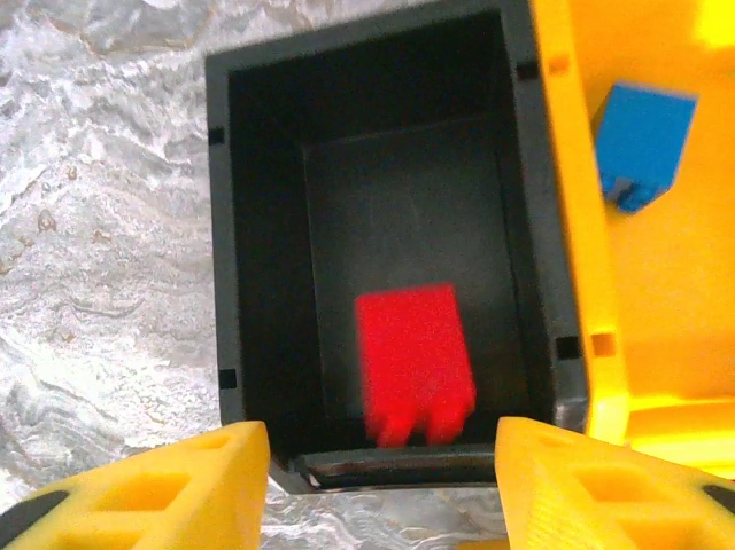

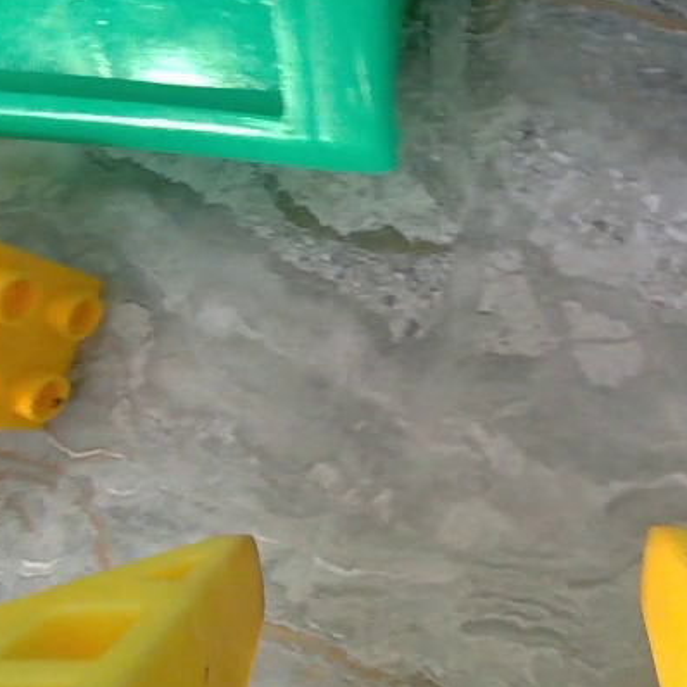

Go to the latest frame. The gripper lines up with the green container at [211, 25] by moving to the left.
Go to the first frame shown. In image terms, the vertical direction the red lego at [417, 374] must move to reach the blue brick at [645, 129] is up.
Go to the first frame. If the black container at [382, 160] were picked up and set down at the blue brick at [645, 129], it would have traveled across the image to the right.
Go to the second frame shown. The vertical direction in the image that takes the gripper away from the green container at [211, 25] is down.
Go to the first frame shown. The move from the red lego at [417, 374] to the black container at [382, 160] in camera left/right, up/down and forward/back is 0.013 metres left, 0.099 metres up and 0.055 metres forward.
